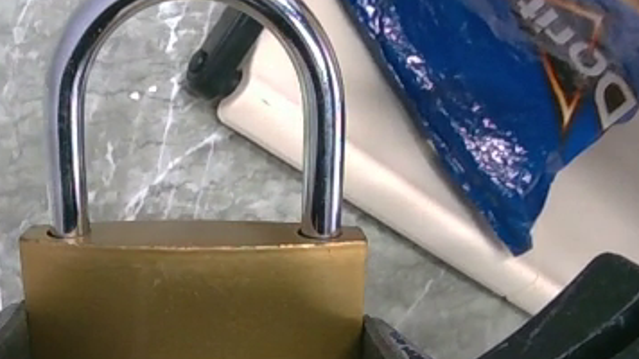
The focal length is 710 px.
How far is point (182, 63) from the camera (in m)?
0.344
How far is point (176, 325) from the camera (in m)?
0.133
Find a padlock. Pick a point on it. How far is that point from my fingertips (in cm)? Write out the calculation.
Where the fingertips would meet: at (204, 330), depth ~ 14.9 cm
Padlock: at (196, 341), depth ~ 13.3 cm
Ahead = object depth - fingertip depth = 13.3 - 14.9 = -1.6 cm
Right of the fingertips ~ -0.1 cm
Down from the fingertips ~ 0.0 cm
Straight-line distance = sqrt(ahead**2 + right**2 + down**2) = sqrt((-1.6)**2 + (-0.1)**2 + 0.0**2) = 1.6 cm
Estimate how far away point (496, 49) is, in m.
0.376
